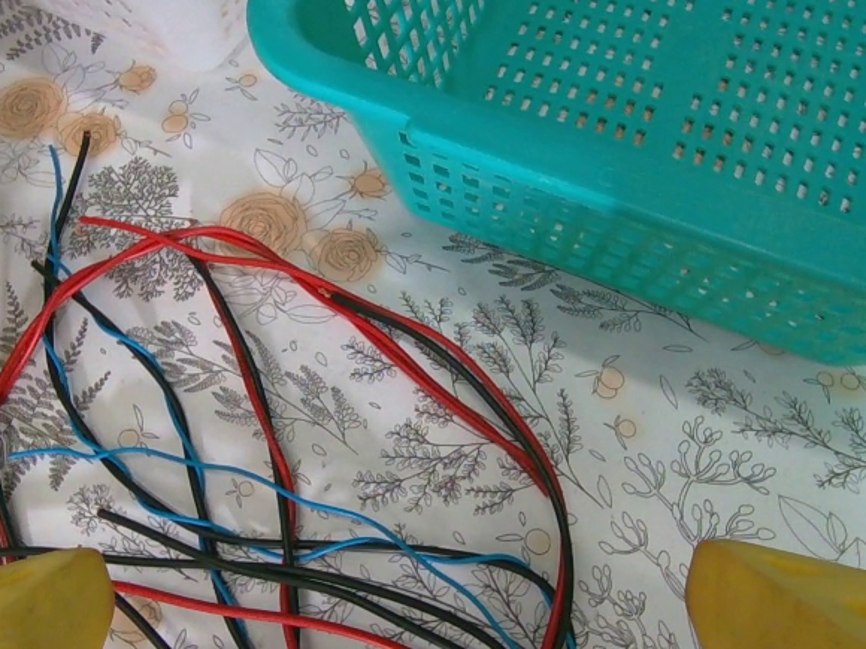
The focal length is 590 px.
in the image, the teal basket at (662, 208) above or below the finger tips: above
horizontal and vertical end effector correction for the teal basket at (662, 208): right 2.4 inches / up 1.8 inches
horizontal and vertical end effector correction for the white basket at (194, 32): left 3.4 inches / up 3.6 inches
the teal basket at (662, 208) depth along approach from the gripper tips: 2.5 inches
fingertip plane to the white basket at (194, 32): 8.8 inches
